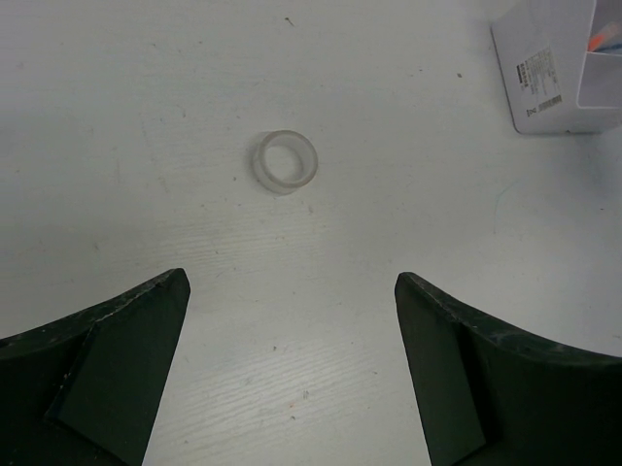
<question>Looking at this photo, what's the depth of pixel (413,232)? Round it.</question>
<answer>37 centimeters</answer>
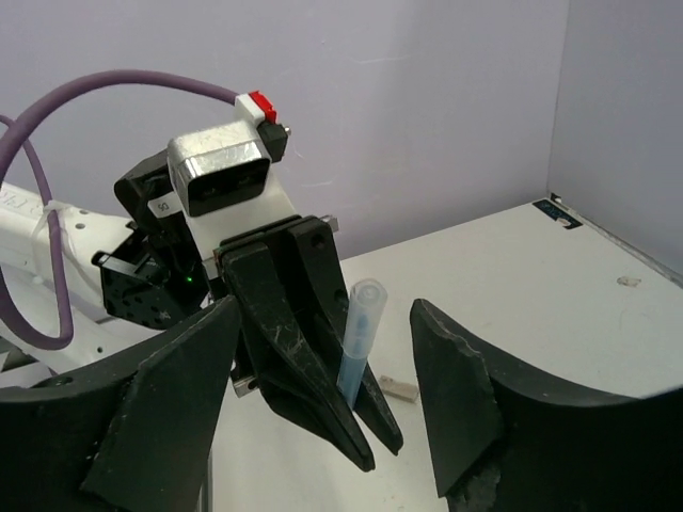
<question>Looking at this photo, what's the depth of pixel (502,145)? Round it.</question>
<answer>80 centimeters</answer>
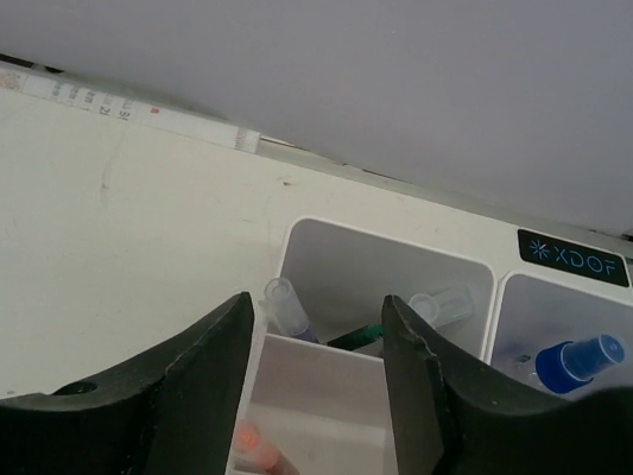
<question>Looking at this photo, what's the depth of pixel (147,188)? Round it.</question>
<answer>35 centimeters</answer>
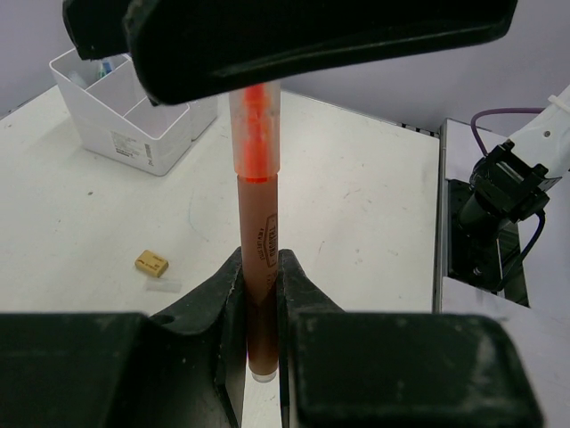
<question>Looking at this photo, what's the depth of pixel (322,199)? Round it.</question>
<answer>53 centimeters</answer>
